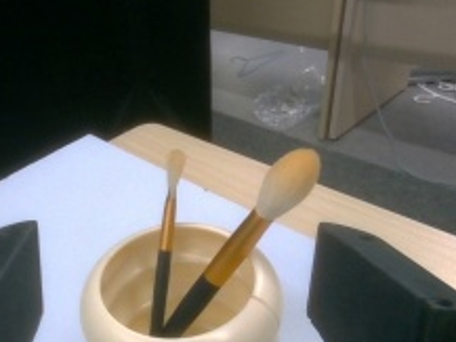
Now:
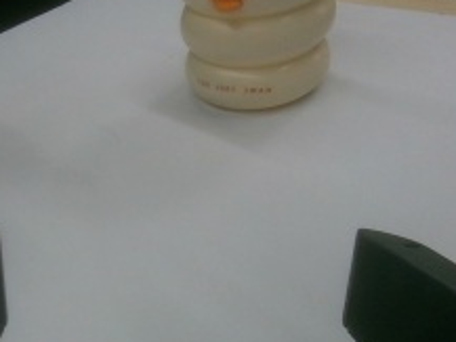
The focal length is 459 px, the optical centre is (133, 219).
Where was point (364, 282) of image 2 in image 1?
on the gripper
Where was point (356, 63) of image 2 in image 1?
out of view
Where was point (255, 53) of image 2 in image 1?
out of view
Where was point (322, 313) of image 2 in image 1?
out of view
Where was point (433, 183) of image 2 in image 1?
out of view
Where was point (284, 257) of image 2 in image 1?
out of view
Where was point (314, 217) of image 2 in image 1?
out of view
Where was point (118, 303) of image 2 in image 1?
out of view
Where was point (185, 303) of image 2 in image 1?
out of view
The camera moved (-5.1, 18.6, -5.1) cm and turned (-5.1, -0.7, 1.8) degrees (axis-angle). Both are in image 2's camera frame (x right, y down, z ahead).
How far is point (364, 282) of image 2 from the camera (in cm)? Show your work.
In image 1: it moves with the camera, so can't triangulate
Estimated depth ≈ 9.2 cm
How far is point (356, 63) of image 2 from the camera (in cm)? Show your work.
In image 1: out of view, so can't triangulate
Estimated depth ≈ 34.4 cm
